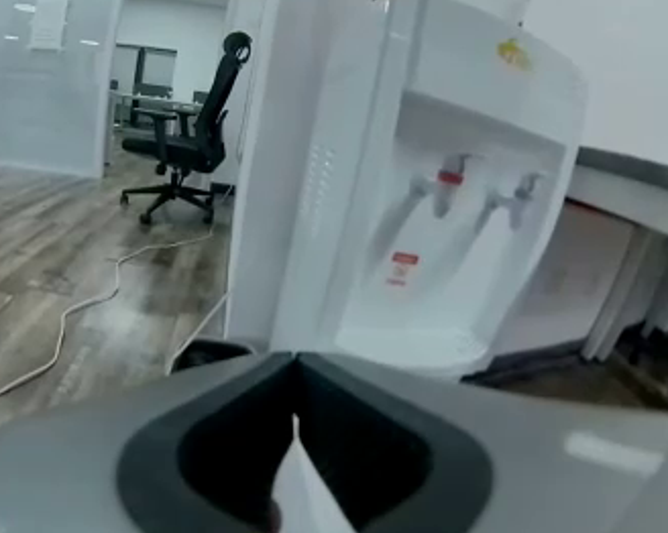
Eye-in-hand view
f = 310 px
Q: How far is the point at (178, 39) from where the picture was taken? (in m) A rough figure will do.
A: roughly 3.2 metres
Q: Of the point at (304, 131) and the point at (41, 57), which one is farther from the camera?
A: the point at (41, 57)
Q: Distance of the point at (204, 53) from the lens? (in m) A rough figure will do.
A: roughly 3.4 metres
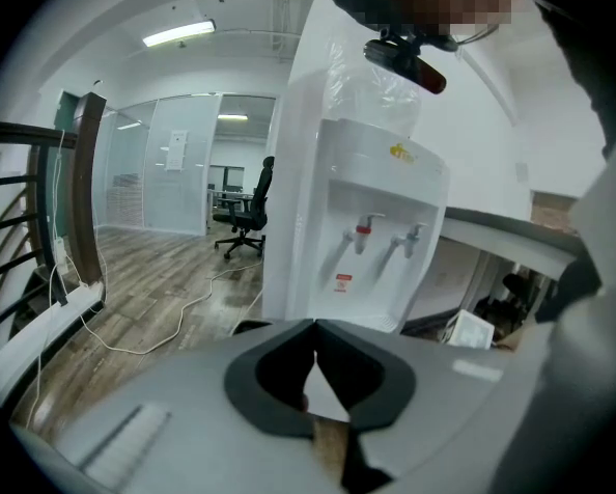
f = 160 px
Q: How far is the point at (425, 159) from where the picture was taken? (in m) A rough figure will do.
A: roughly 0.2 metres
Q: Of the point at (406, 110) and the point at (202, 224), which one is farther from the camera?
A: the point at (202, 224)
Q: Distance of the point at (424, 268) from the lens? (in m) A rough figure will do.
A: roughly 0.3 metres
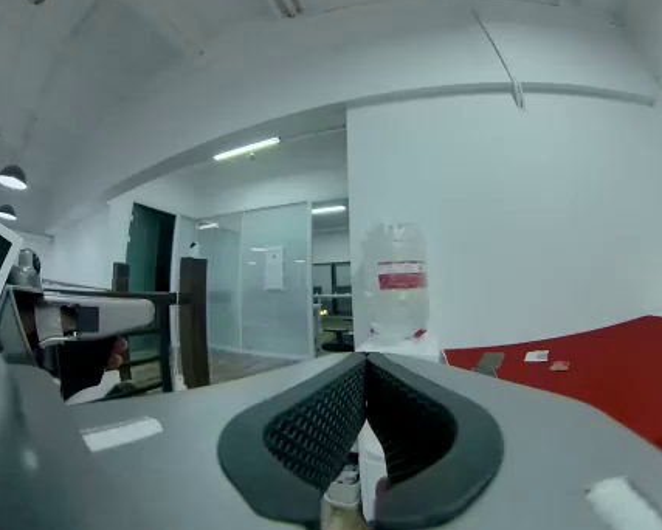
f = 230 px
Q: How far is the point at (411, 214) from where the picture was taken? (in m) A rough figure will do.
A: roughly 1.1 metres
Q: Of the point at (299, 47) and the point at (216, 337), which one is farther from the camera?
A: the point at (216, 337)
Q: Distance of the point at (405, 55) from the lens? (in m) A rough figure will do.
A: roughly 1.1 metres
